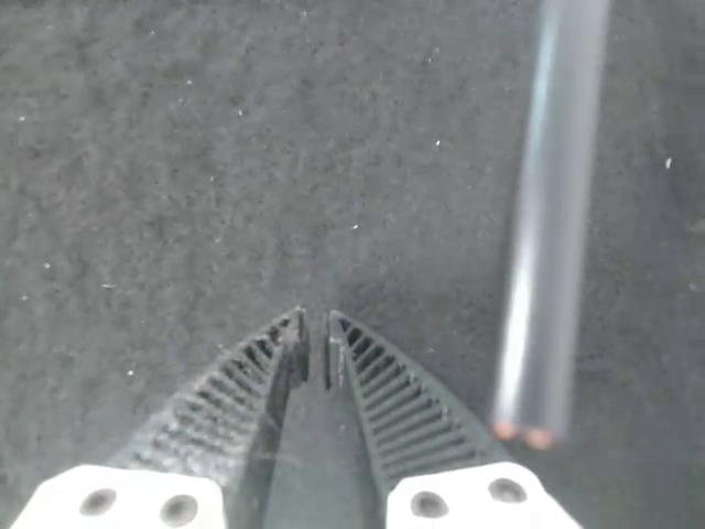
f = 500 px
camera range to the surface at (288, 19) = 13.5 cm.
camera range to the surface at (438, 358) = 13.0 cm.
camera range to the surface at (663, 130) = 12.7 cm.
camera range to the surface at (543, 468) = 12.4 cm.
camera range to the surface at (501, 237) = 13.0 cm.
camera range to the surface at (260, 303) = 13.1 cm.
